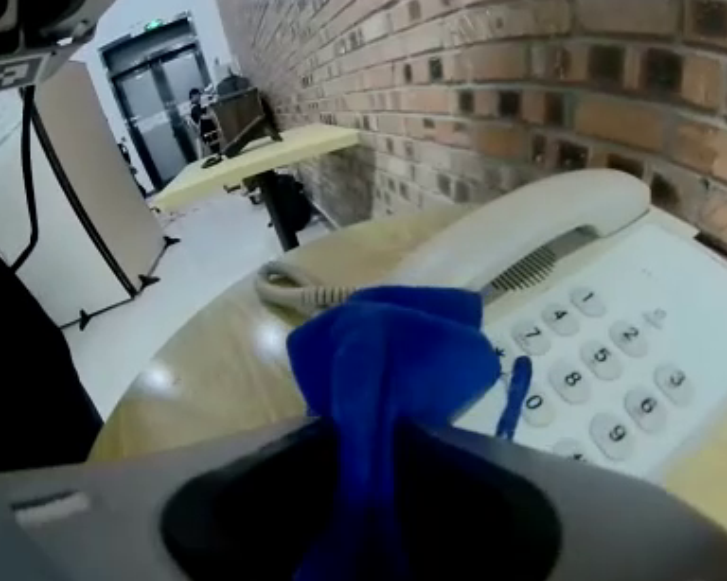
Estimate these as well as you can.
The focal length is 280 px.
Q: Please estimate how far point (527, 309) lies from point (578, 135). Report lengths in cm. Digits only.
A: 31.5
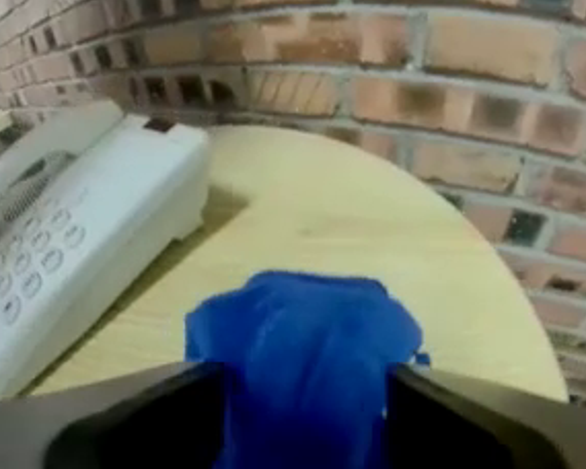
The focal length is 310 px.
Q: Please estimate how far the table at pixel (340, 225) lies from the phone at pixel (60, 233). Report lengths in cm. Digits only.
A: 18.7
